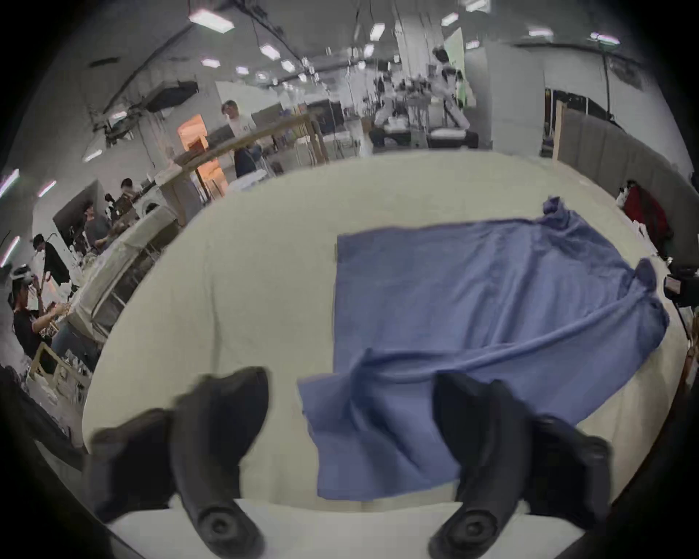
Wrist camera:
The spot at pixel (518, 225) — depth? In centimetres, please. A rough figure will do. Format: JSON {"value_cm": 30}
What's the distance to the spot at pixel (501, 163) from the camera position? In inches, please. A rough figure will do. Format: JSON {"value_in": 24}
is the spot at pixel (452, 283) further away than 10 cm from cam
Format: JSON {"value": true}
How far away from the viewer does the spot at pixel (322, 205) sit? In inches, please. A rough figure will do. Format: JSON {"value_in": 20}
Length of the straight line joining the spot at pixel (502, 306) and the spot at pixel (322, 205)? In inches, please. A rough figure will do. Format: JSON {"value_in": 18}
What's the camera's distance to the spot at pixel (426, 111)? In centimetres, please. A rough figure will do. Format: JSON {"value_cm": 249}
